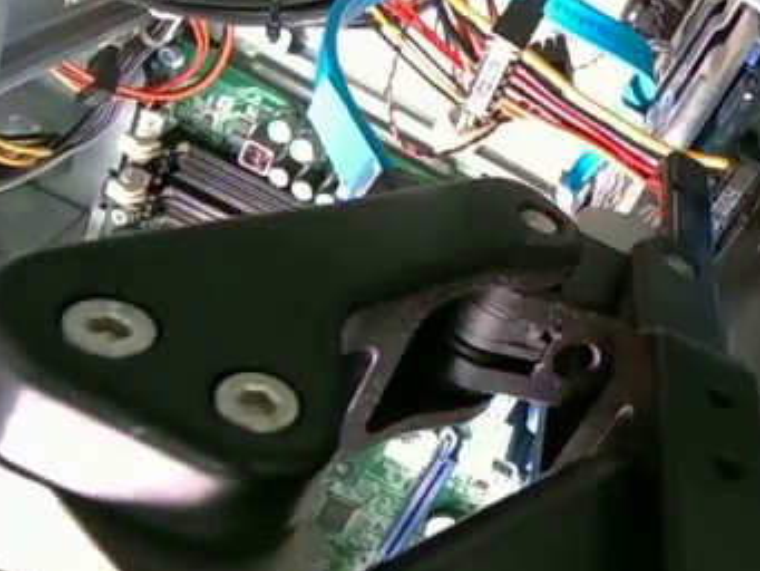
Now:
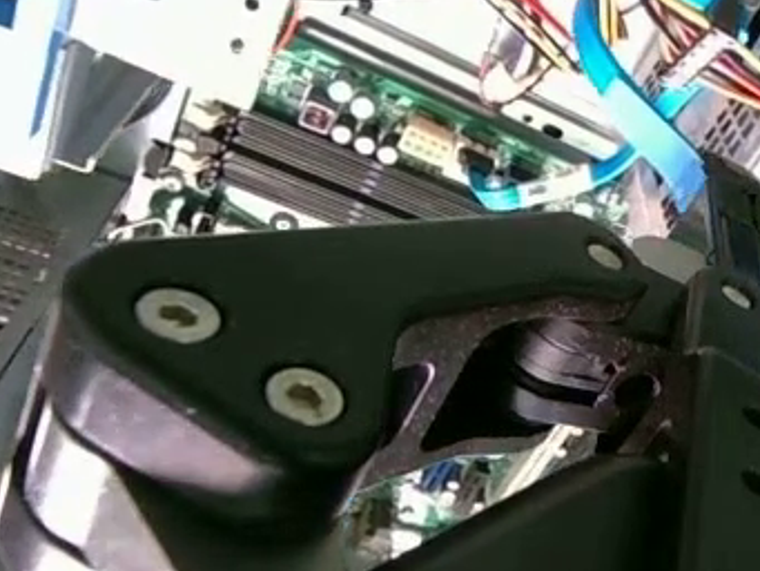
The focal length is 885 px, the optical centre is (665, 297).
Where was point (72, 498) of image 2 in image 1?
on the gripper
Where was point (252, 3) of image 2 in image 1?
out of view
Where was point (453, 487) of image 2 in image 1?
out of view
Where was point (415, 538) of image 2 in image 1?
out of view
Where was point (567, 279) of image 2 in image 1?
on the gripper
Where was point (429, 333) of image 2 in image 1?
on the gripper
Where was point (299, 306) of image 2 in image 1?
on the gripper
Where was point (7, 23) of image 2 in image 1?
out of view
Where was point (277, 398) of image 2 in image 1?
on the gripper
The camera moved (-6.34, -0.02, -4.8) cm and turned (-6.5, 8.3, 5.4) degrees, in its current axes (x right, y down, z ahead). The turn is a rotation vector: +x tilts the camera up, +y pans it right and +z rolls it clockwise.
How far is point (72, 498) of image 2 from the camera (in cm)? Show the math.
Match in image 1: it moves with the camera, so can't triangulate
Depth by eye ≈ 7.1 cm
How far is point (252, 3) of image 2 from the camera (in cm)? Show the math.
Match in image 1: out of view, so can't triangulate
Depth by eye ≈ 16.8 cm
